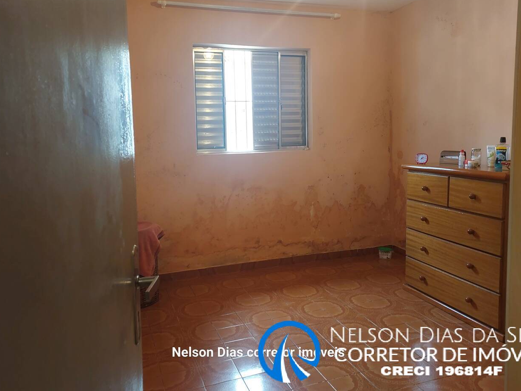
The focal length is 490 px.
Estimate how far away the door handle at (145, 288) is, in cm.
105.7
